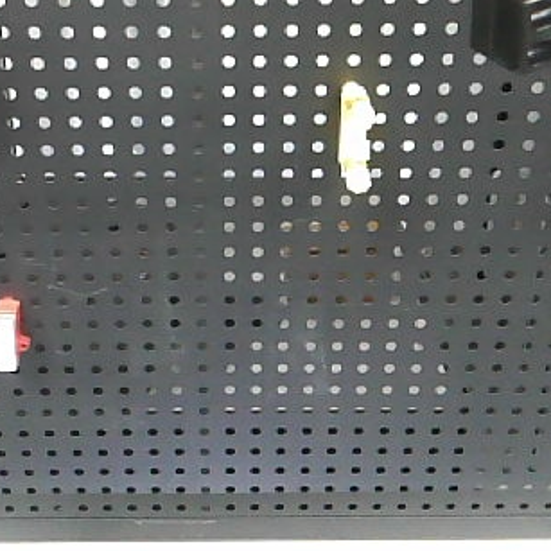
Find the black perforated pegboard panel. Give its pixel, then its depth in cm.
(70, 164), 46.4 cm
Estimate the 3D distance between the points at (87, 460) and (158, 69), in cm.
26.1
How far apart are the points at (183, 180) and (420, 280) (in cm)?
14.6
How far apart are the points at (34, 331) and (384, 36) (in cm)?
25.5
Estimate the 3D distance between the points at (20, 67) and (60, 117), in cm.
3.2
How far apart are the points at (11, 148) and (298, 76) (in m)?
0.152
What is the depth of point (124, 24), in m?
0.432
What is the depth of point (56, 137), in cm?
45.7
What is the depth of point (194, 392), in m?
0.531
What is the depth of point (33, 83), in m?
0.444
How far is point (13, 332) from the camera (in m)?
0.492
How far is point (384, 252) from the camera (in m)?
0.490
